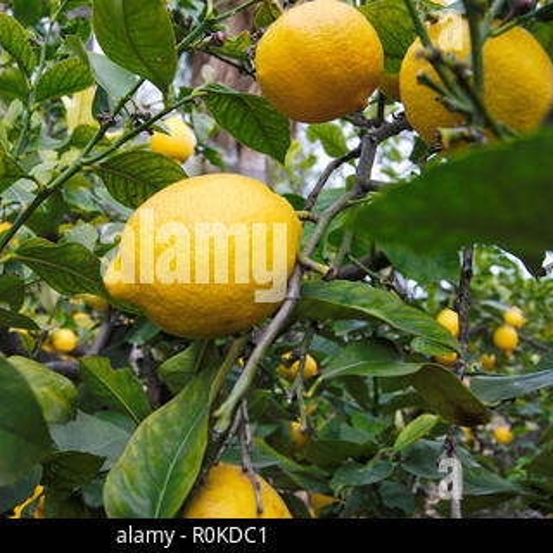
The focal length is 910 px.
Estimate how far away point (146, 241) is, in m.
0.406
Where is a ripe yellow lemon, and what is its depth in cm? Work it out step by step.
Pixel: (206, 256)
Endpoints: (108, 291), (299, 222)
Size in the image = sqrt((299 - 108)^2 + (291 - 222)^2) = 203 px
Actual size ≈ 9.0 cm
Depth = focal length * actual size / size in the image = 910 * 9.0 / 203 = 40.3 cm
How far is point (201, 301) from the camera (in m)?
0.392
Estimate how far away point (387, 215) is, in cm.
28.3
